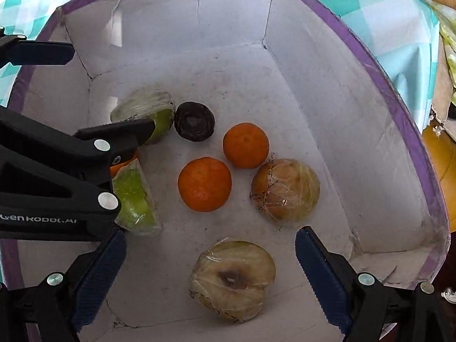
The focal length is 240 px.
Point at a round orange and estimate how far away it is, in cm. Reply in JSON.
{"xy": [204, 182], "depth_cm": 17.9}
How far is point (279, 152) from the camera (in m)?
0.23
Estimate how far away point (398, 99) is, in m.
0.12
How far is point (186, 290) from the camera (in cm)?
18.0
